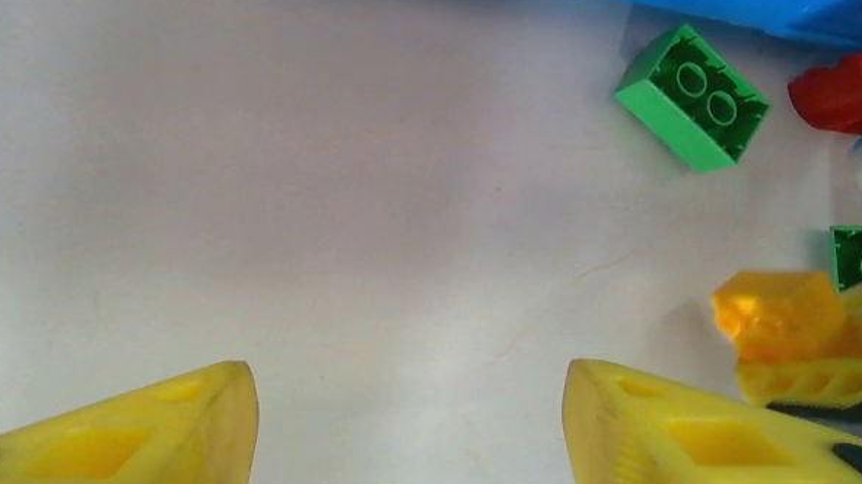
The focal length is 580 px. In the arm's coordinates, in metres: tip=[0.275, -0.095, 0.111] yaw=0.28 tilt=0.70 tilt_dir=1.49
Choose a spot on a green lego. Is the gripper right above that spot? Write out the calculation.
Green lego: pixel (692, 96)
Going straight down, the gripper lands at: (327, 342)
Error right in the image ≈ 0.129 m
Error up in the image ≈ 0.084 m
Image right, in the arm's axes = (cos(yaw), sin(yaw)) = (cos(0.28), sin(0.28)) = (0.961, 0.276)
Image up, in the arm's axes = (-sin(yaw), cos(yaw)) = (-0.276, 0.961)
Move = error right × image right + error up × image up = 0.129 × (0.961, 0.276) + 0.084 × (-0.276, 0.961) = (0.101, 0.116) m
Goal = tip + move = (0.275, -0.095) + (0.101, 0.116) = (0.376, 0.021) m
Length of the move = √(0.101² + 0.116²) = 0.154 m
Lined up (within 0.02 m)? 0.154 ≥ 0.02, so no
